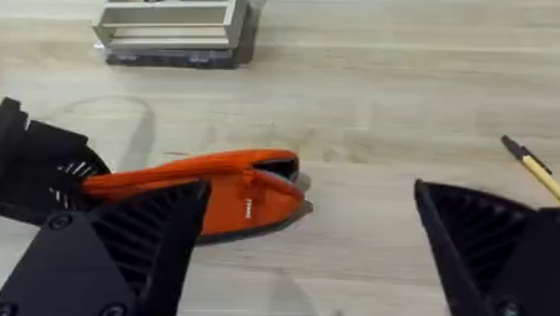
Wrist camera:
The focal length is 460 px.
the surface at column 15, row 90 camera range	26.4 inches
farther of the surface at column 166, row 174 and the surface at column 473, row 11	the surface at column 473, row 11
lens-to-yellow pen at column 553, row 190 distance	18.7 inches
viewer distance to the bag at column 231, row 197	18.6 inches
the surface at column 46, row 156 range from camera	17.6 inches
